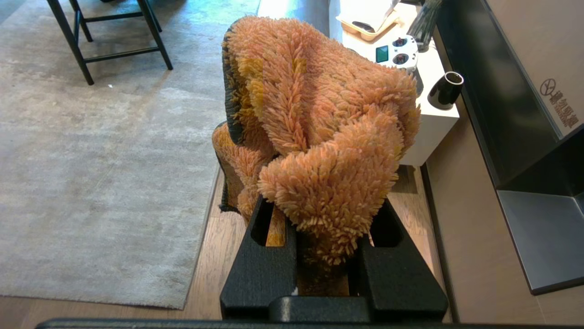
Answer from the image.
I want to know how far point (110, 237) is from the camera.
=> Looks like 107.9 centimeters.
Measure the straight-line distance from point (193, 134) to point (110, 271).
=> The distance is about 65.6 centimeters.
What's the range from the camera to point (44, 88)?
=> About 146.0 centimeters.
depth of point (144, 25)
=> Roughly 179.7 centimeters.
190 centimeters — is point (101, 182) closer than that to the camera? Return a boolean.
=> True
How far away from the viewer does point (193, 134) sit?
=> Depth: 137.5 centimeters.
